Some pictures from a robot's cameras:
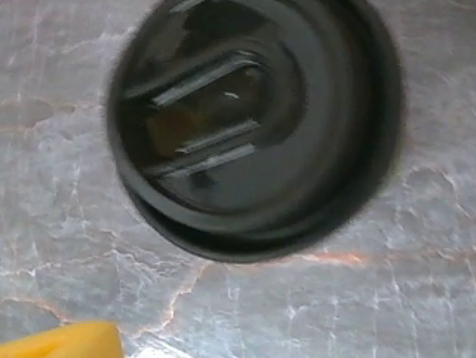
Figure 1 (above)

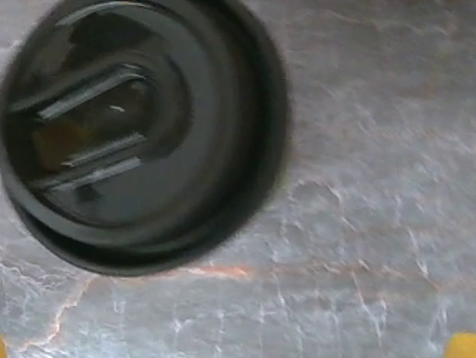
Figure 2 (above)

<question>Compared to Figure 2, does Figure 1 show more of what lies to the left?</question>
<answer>Yes</answer>
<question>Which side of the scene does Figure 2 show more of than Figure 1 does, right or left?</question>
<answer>Right</answer>
